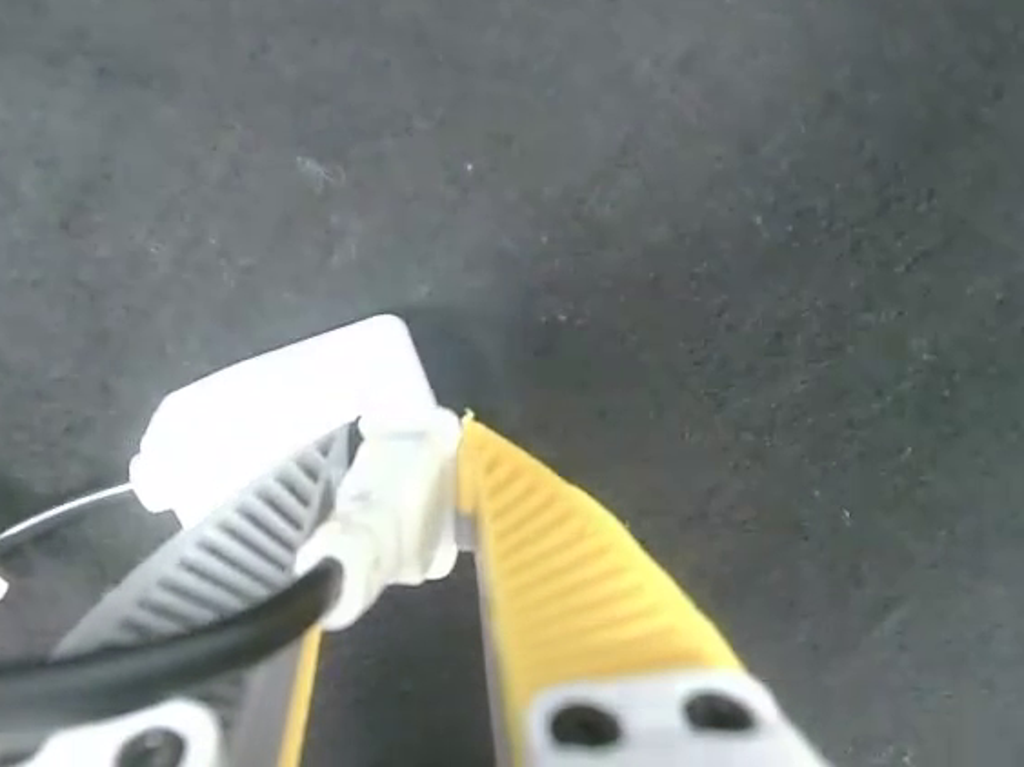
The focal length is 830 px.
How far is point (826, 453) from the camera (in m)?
0.159
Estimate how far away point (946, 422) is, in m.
0.157
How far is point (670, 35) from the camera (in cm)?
12.8
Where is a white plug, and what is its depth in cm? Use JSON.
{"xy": [391, 522], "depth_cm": 10.7}
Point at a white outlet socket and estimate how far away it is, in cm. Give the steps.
Location: (270, 413)
Edge pixels: (132, 482), (413, 349)
Size in pixels = √((413 - 132)² + (482 - 349)²) = 311 px
Actual size ≈ 5.5 cm
Depth = focal length × actual size / size in pixels = 830 × 5.5 / 311 = 14.7 cm
